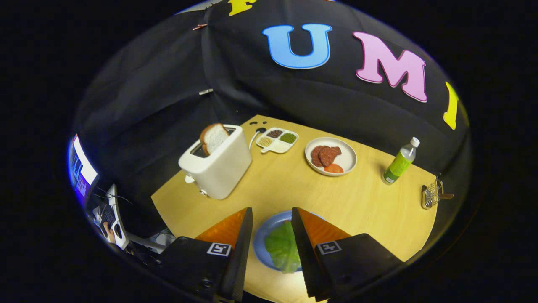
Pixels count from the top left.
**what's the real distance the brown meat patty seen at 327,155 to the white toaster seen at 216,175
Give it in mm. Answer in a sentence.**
The distance is about 375 mm.

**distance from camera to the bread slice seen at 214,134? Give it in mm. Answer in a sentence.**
It's roughly 349 mm from the lens.

